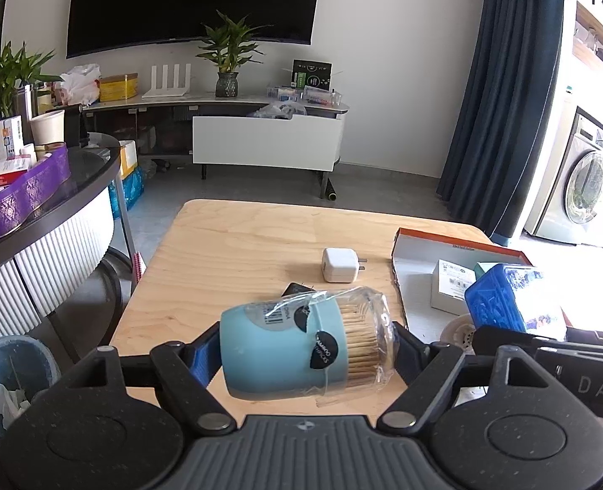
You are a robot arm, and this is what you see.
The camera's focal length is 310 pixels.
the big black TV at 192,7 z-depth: 99 centimetres
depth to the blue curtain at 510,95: 94 centimetres
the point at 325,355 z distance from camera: 10 centimetres
